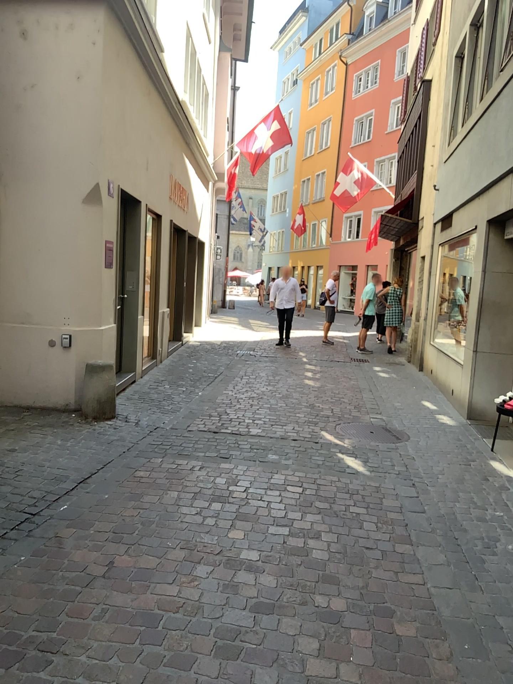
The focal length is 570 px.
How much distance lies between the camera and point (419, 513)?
12.1ft

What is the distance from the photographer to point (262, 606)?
2.49m

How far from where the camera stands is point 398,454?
16.1ft

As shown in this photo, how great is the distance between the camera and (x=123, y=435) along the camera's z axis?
16.3 ft

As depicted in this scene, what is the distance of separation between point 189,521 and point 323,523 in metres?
0.80

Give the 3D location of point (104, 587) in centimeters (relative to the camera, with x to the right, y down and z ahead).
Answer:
(-68, 110, 255)

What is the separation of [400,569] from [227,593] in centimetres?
94

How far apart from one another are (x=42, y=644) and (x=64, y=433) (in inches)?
113

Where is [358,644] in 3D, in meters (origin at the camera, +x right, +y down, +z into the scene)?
(0.40, 1.22, 2.29)

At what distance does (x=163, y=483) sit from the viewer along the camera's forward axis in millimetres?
3898

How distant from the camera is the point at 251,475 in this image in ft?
13.7

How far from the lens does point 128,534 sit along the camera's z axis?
3.10m

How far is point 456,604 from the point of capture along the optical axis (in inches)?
105

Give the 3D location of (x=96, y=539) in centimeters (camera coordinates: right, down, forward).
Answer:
(-85, 105, 301)

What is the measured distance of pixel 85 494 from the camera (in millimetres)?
3621
